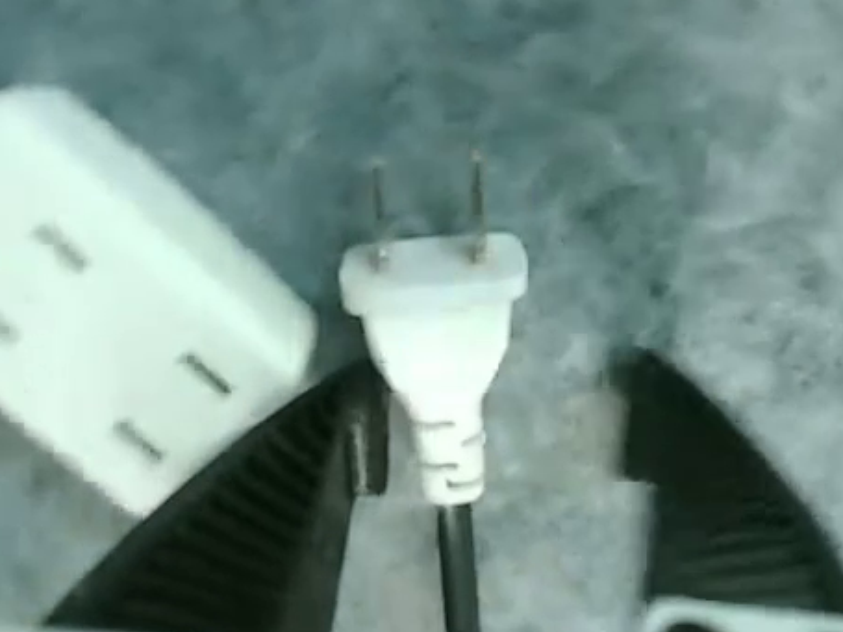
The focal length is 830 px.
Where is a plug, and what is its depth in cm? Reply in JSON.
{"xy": [432, 299], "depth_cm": 10.1}
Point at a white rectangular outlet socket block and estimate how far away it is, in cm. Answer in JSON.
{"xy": [62, 278], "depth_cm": 9.6}
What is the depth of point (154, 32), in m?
0.106
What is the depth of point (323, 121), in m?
0.110
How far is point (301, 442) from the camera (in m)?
0.102
